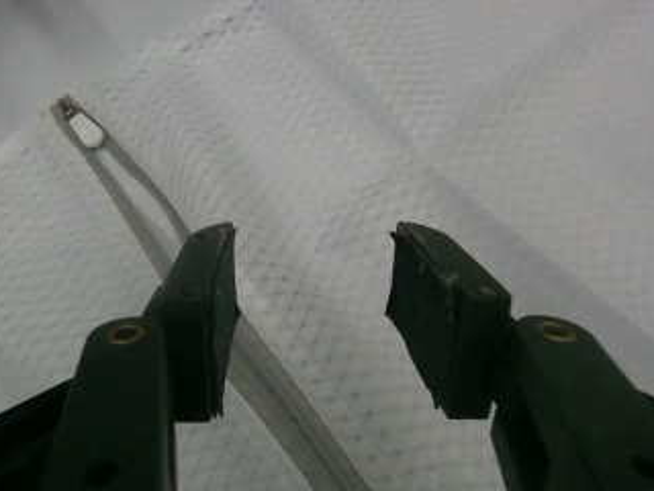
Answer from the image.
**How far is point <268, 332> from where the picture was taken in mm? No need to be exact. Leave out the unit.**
157

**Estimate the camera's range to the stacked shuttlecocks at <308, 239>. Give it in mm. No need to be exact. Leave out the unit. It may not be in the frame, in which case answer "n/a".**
n/a

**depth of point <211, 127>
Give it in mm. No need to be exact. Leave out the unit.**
198

